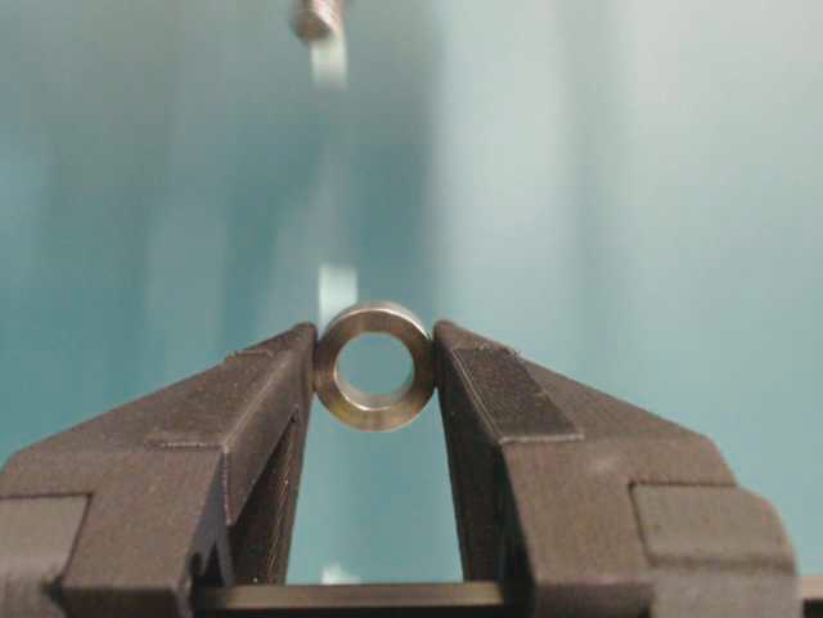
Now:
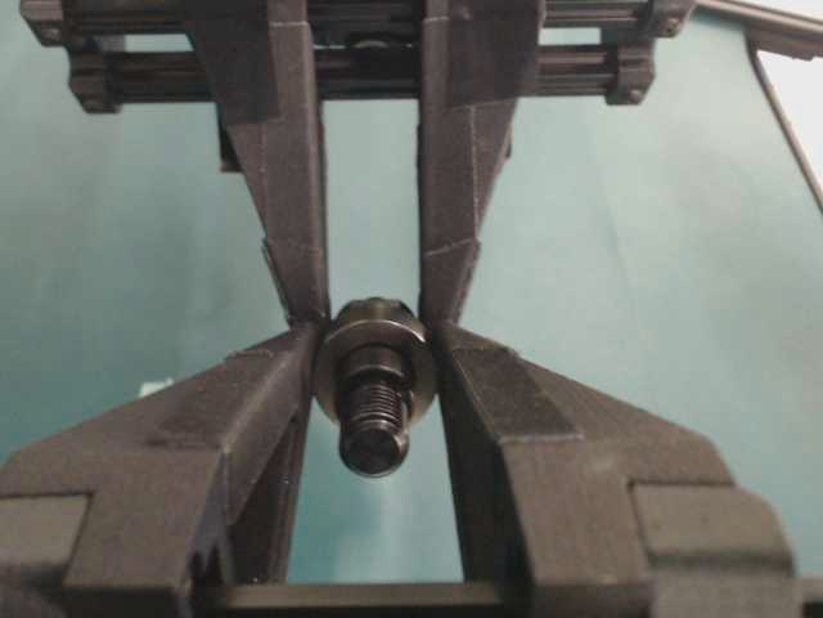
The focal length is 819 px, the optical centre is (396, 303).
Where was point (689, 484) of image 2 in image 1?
on the gripper
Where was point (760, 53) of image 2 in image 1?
out of view
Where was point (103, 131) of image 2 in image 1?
out of view
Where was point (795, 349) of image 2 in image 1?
out of view
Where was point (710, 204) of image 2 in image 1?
out of view
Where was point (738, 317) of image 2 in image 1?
out of view
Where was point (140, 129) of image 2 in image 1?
out of view
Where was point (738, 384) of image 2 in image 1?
out of view
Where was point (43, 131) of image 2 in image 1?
out of view
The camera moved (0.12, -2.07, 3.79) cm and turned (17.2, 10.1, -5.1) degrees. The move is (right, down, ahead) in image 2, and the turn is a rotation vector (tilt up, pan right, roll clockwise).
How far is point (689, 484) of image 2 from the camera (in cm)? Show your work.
In image 1: it moves with the camera, so can't triangulate
Estimated depth: about 7.8 cm
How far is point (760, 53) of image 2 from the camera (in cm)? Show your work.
In image 1: out of view, so can't triangulate
Estimated depth: about 52.0 cm
